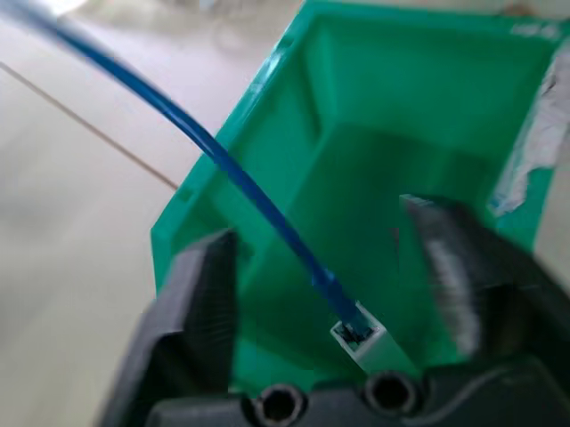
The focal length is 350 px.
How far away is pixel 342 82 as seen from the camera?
201 millimetres

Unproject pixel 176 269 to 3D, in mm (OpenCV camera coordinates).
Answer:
(-23, 12, 77)

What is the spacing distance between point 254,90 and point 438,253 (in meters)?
0.118

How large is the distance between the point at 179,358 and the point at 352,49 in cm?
16.9

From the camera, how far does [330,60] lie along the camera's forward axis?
0.192 m

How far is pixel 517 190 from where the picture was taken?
4.52 inches

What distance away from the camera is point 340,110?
220 mm

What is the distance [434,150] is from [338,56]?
0.074m

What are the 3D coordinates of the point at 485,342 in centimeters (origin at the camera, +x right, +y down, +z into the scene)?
(4.0, 2.5, 6.7)

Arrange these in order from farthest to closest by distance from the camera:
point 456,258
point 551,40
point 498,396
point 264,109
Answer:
point 264,109
point 551,40
point 456,258
point 498,396

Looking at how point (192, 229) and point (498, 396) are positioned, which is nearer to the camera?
point (498, 396)

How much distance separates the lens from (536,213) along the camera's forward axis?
0.111 m

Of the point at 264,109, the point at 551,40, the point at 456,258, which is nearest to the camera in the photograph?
the point at 456,258

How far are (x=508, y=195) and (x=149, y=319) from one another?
0.115 m

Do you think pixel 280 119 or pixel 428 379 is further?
pixel 280 119

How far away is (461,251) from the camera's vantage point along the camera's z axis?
0.234ft

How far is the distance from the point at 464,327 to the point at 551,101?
0.307 feet

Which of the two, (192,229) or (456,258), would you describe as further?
(192,229)

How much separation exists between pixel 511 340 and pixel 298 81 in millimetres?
153

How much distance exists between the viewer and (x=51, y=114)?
30.4 cm

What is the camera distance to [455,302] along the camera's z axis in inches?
2.84

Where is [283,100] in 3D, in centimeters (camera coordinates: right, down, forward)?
(0.2, -5.7, 17.8)

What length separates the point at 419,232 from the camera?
91 mm
